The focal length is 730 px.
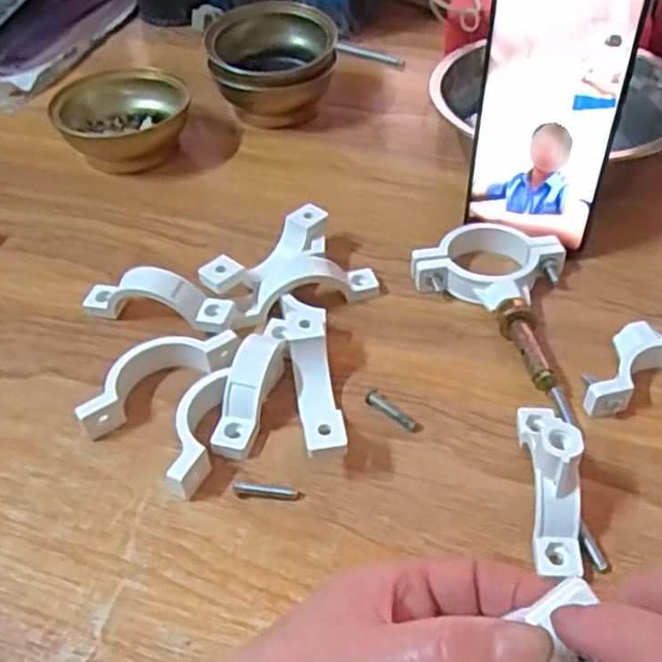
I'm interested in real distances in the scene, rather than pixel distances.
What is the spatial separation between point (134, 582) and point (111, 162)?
0.333m

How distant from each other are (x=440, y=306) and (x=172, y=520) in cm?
19.4

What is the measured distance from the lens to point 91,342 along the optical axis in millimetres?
412

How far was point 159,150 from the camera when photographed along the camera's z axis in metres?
0.544

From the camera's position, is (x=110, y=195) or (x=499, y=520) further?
(x=110, y=195)

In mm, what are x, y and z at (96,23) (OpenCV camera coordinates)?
(-226, -297, 720)

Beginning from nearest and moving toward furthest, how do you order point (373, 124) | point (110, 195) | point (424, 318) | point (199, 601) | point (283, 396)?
point (199, 601) < point (283, 396) < point (424, 318) < point (110, 195) < point (373, 124)

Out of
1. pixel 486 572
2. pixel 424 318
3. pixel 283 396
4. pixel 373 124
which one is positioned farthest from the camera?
pixel 373 124

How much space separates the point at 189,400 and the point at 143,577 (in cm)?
8.6

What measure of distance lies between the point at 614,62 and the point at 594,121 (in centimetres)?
3.2

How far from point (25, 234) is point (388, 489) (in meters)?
0.309

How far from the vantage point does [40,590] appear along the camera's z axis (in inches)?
12.18

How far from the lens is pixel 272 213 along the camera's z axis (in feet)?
1.639

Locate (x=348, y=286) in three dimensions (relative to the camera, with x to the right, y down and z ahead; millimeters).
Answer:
(10, -26, 428)

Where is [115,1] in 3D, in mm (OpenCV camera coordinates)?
(-216, -330, 747)

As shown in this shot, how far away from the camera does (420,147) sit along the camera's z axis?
1.819 feet

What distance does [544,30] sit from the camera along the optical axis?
1.231 ft

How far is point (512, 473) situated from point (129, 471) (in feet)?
0.602

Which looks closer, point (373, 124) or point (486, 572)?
point (486, 572)

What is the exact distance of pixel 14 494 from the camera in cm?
34.4

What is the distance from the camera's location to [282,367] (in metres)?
0.386

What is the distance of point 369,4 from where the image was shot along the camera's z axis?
0.699 m

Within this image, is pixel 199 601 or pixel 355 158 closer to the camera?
pixel 199 601
